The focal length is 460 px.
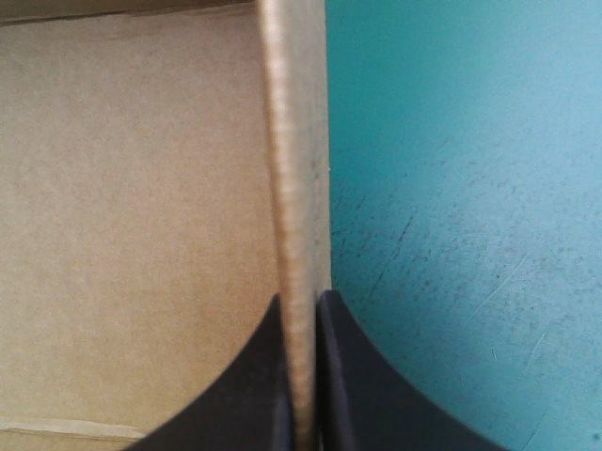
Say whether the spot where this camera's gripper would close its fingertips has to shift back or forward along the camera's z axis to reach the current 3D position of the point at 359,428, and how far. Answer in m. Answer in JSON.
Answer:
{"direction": "back", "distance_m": 0.058}

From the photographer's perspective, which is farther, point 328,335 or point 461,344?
point 461,344

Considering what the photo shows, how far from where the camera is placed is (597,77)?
369mm

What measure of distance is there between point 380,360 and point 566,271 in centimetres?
30.8

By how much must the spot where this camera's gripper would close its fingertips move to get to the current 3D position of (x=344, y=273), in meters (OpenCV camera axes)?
(0.037, 0.029, 0.280)

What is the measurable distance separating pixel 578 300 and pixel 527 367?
60 mm

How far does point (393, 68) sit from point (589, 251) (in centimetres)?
22.9

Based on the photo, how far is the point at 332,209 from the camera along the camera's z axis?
16.76 inches

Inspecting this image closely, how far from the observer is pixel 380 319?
0.379 m

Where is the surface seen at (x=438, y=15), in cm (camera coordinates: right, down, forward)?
(13.0, -17.8, 44.1)

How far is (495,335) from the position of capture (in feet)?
1.124

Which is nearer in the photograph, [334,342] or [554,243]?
[334,342]

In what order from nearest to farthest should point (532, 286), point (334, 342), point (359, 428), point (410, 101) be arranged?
point (359, 428), point (334, 342), point (532, 286), point (410, 101)

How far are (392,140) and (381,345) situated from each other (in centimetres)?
18.0

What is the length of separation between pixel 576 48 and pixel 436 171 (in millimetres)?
147

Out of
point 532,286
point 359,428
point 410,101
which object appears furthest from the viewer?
point 410,101

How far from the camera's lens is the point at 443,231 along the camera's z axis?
38.1 centimetres

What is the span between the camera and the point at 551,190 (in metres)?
0.359

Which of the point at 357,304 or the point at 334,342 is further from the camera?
the point at 357,304

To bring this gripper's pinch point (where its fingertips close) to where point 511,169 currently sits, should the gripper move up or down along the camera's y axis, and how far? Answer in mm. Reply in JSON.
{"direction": "up", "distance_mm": 60}

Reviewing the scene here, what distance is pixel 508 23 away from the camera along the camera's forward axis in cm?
41.1

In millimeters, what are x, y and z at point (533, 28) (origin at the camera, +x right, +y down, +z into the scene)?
(199, -150, 400)

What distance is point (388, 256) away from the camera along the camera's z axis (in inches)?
15.45

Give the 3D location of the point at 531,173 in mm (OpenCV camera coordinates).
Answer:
(182, -24, 368)

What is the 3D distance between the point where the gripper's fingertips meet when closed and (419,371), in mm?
267

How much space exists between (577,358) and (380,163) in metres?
0.209

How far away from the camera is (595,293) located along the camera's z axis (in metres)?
0.327
